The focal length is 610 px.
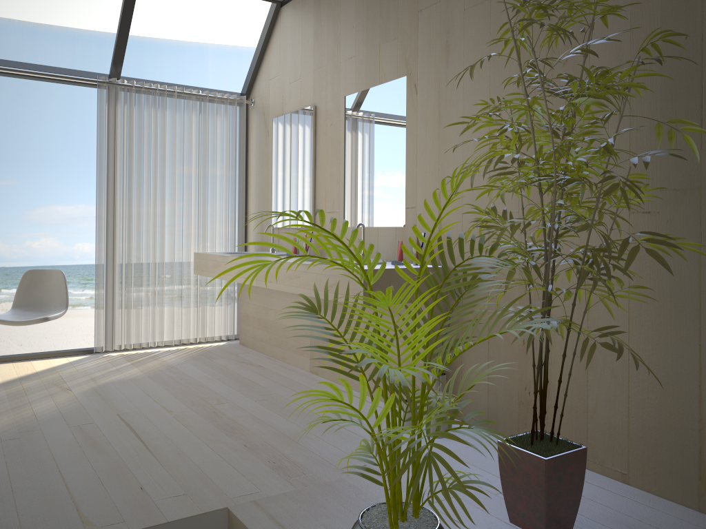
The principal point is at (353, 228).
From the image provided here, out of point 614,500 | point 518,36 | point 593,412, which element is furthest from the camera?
point 518,36

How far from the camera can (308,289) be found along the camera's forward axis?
131 inches

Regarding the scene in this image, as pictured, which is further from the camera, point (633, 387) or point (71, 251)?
point (71, 251)

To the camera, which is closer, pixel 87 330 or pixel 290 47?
pixel 290 47

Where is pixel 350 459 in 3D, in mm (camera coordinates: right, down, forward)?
(-10, 967, 2543)

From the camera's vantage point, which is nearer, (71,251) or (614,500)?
(614,500)

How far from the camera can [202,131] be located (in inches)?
199

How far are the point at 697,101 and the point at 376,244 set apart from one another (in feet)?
6.49

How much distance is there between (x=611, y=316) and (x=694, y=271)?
37 cm

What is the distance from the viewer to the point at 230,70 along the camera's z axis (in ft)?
49.4

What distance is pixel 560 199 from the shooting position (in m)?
2.01

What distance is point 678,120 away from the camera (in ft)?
5.86

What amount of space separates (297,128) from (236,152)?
2.81ft

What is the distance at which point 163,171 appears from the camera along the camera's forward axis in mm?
4832

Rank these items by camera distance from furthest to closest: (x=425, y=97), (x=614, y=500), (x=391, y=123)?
(x=391, y=123) → (x=425, y=97) → (x=614, y=500)

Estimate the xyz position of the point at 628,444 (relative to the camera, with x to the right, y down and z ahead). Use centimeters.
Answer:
(105, 82, 232)

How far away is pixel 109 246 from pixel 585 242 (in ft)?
11.6

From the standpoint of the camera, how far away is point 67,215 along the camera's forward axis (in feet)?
45.3

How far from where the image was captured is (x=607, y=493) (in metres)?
2.24

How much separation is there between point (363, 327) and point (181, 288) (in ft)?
6.41

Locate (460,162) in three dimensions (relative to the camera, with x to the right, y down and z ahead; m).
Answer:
(0.55, -0.33, 3.10)

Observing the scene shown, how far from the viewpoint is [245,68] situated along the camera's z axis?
15154 mm

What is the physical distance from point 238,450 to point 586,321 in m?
1.56
